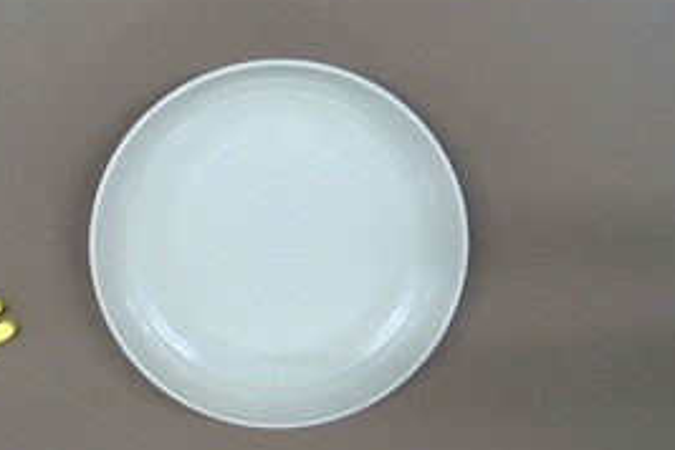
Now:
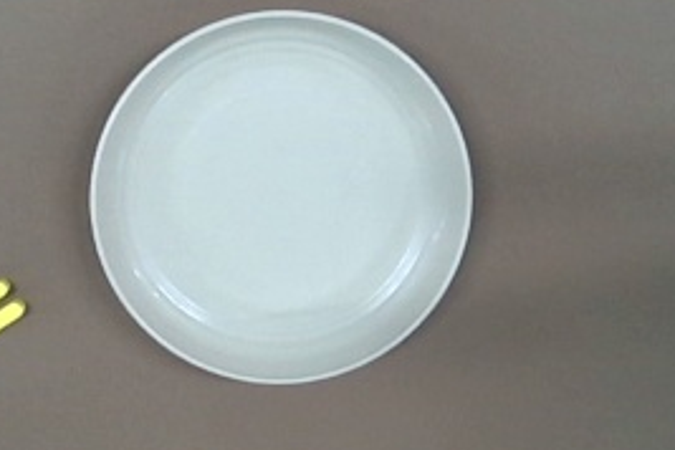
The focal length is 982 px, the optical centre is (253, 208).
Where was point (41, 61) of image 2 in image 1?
[55, 88]
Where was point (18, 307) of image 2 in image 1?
[9, 327]
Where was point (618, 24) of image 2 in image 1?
[624, 102]
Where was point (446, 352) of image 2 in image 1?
[428, 410]
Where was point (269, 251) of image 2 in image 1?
[262, 294]
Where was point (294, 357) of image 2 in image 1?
[278, 402]
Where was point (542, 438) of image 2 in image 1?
out of view
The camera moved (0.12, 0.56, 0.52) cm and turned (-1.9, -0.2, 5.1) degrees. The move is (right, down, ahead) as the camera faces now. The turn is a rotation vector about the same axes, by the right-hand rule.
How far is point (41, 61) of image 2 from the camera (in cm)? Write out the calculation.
Same point in image 1: (55, 88)
Lens distortion: small
Corrected for the turn = (55, 88) rotated by (1.9, 0.2, -5.1) degrees = (46, 73)
Disparity in y = 73 − 61 = 12 px
Pixels from centre = 73 − 208 = -135 px
Depth = (focal length × move down − pixels from centre × move ahead) ÷ disparity = (982 × 0.56 − (-135) × 0.52) ÷ 12 = (549.92 − (-70.2)) ÷ 12 = 620.12 ÷ 12 = 51.7 cm
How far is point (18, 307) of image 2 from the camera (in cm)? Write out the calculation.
Same point in image 1: (9, 327)
Lens distortion: small
Corrected for the turn = (9, 327) rotated by (1.9, 0.2, -5.1) degrees = (24, 315)
Disparity in y = 315 − 307 = 8 px, too small to triangulate
Depth by eye ≈ 54.0 cm
